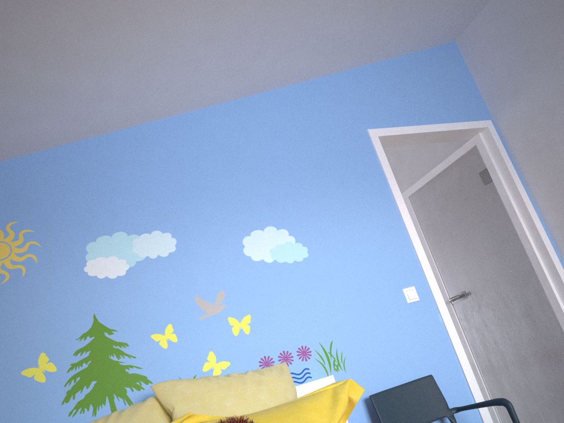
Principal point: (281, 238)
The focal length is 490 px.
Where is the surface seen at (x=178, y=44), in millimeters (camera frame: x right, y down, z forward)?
(-444, -834, 2098)

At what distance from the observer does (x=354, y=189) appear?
2793 millimetres

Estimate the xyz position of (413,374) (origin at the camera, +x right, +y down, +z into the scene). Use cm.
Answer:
(66, 69, 246)

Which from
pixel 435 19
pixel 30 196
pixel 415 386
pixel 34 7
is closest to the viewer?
pixel 34 7

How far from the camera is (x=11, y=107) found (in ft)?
6.34

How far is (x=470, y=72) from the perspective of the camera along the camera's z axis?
3.55 m

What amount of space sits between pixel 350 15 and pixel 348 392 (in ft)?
6.36

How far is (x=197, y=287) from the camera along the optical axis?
227 centimetres

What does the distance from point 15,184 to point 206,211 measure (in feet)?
2.82

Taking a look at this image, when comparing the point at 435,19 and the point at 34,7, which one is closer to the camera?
the point at 34,7

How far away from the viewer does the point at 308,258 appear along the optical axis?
252 cm

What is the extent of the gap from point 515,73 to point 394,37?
87cm

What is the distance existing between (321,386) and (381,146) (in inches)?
59.6

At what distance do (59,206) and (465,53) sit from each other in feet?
9.73

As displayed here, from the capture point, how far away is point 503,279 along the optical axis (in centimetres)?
340

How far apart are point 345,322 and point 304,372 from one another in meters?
0.34

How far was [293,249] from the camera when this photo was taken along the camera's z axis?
2.51 metres

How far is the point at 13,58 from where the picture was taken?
67.7 inches

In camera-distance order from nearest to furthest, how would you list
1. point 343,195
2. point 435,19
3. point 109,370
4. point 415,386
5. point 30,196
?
1. point 109,370
2. point 30,196
3. point 415,386
4. point 343,195
5. point 435,19

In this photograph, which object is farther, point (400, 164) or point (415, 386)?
point (400, 164)

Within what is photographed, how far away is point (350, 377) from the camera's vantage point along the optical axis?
2.35m

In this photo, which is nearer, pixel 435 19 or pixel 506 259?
pixel 435 19

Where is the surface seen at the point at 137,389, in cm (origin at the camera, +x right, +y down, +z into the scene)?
(-60, 62, 202)
